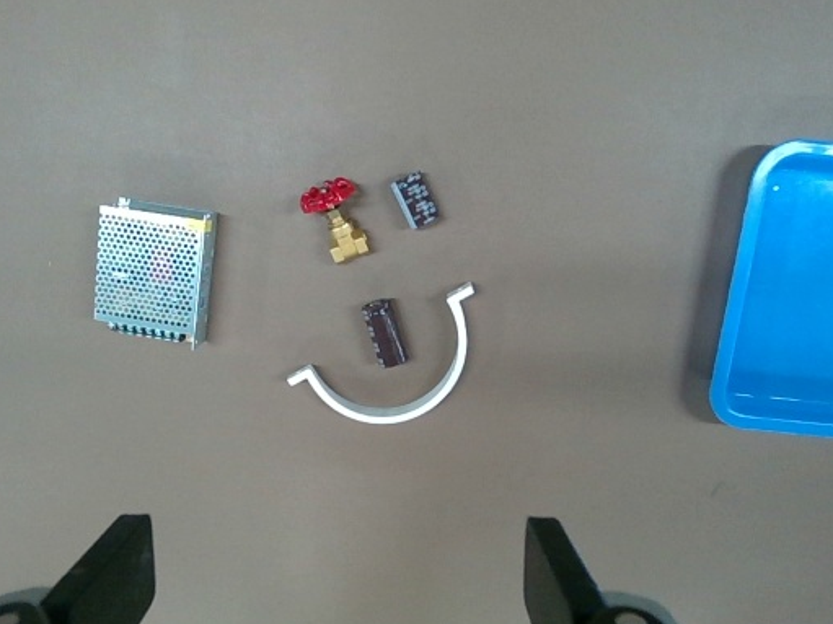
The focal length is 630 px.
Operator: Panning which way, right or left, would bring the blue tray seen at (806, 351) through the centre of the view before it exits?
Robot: Right.
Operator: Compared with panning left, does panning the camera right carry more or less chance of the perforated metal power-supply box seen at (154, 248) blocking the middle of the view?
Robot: Less.
